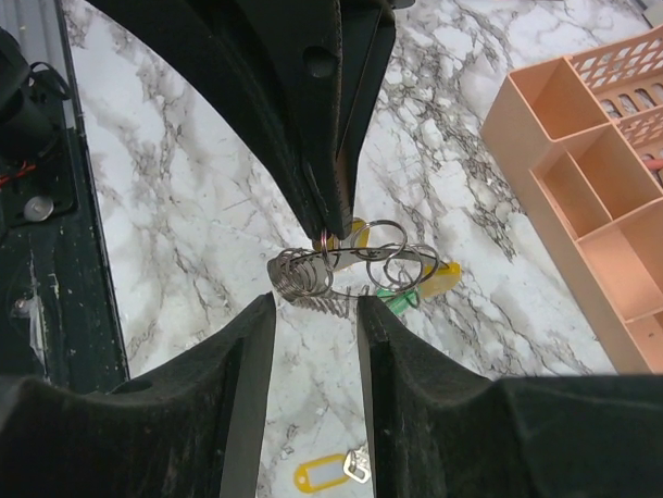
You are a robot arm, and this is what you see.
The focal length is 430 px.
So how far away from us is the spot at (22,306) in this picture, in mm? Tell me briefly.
Along the camera's viewing axis, the spot at (22,306) is 408 millimetres out.
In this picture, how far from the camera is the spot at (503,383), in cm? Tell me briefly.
The distance between the lens and the spot at (503,383) is 3.4 centimetres.
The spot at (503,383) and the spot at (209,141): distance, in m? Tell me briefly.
Straight-line distance, the spot at (503,383) to the spot at (209,141): 0.485 metres.
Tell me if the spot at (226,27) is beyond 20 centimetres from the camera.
no
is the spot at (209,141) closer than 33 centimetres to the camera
no
